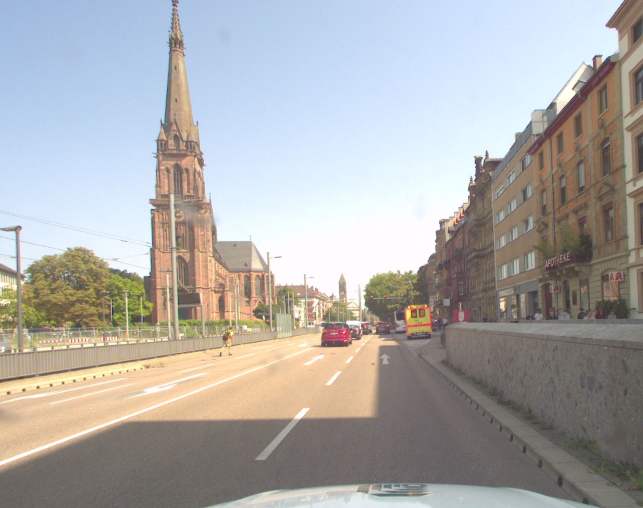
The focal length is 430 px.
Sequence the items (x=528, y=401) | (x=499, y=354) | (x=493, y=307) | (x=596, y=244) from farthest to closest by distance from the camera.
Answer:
(x=493, y=307) > (x=596, y=244) > (x=499, y=354) > (x=528, y=401)

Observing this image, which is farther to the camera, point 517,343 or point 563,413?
point 517,343

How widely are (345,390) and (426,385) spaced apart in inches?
80.5

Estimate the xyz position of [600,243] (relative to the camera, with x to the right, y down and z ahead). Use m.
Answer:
(16.68, -0.71, 23.82)

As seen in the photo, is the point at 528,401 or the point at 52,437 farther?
the point at 52,437

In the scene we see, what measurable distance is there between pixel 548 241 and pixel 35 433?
3304 centimetres

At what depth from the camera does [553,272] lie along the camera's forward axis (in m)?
28.3

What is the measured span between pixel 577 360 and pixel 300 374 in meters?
9.66

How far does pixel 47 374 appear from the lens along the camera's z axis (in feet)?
50.9

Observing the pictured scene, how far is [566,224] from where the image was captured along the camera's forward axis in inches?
981

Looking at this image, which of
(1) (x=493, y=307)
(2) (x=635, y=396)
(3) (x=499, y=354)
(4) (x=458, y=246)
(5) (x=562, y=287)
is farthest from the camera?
(4) (x=458, y=246)

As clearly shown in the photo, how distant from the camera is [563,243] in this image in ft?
84.8

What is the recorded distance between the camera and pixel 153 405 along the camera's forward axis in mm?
8735

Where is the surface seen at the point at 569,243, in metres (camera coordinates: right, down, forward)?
(15.86, -0.75, 25.71)

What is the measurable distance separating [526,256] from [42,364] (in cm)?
3586

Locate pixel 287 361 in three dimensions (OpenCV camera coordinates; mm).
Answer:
(-1338, 4396, 17546)

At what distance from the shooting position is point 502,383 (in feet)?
23.6

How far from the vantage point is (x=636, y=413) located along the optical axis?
315 cm

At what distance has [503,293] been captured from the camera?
4391 centimetres

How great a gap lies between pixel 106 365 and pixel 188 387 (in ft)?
29.4

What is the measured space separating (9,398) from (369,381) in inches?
371

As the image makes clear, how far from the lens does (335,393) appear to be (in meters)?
9.23

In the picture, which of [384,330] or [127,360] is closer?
[127,360]
